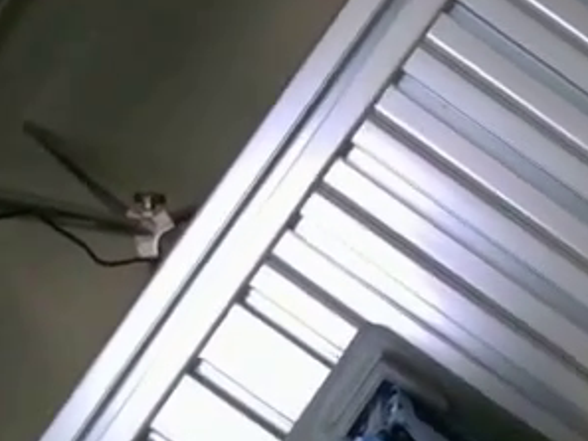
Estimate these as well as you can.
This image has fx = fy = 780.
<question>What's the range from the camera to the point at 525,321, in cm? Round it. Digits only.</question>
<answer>34</answer>
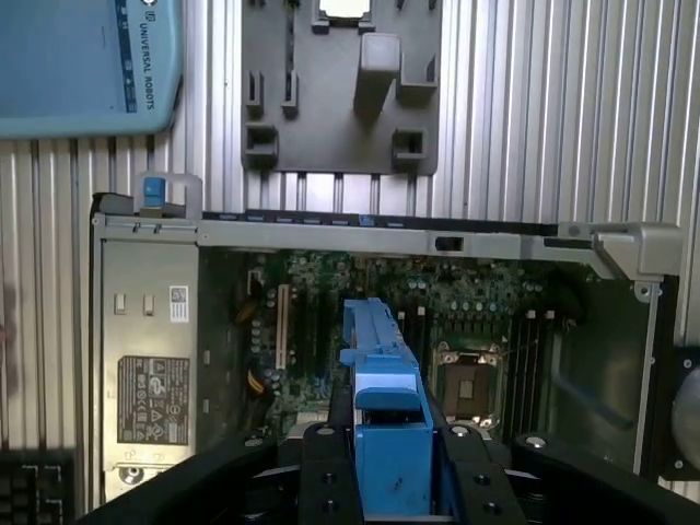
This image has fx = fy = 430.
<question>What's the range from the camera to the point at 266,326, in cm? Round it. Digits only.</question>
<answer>45</answer>
